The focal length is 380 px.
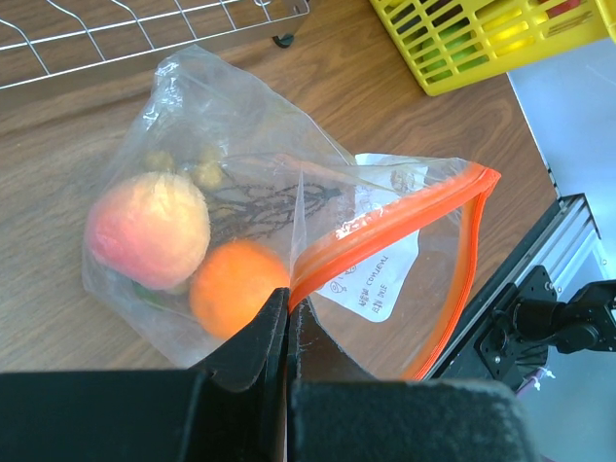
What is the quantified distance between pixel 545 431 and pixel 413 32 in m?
0.62

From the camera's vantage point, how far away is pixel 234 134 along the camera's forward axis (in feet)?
1.17

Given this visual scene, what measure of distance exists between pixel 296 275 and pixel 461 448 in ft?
0.31

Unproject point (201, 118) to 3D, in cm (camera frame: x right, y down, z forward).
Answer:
(-9.7, -10.3, 34.8)

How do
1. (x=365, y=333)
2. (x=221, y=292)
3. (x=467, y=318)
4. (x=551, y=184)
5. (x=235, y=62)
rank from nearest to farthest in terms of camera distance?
(x=221, y=292) < (x=235, y=62) < (x=365, y=333) < (x=467, y=318) < (x=551, y=184)

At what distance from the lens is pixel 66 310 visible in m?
0.30

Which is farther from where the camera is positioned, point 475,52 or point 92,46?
point 475,52

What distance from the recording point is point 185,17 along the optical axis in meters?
0.36

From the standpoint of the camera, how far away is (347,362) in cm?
8.4

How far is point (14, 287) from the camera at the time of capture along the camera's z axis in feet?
0.93

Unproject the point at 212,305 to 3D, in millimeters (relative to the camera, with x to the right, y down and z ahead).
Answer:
(-67, 53, 266)

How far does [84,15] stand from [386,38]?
342 mm

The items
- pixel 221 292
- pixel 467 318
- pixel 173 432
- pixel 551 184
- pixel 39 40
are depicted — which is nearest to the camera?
pixel 173 432

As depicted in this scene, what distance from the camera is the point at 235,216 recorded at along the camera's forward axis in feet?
1.03

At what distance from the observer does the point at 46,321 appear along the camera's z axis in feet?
0.96

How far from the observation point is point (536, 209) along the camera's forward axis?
62.8cm

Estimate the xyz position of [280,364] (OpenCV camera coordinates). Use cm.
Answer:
(-0.6, 3.1, 8.8)

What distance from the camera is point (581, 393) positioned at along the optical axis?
63.6 cm

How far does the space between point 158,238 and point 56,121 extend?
15.4cm

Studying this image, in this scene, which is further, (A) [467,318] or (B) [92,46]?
(A) [467,318]

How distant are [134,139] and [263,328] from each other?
0.28 meters

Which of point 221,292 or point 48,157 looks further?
point 48,157

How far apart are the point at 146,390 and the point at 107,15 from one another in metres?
0.39
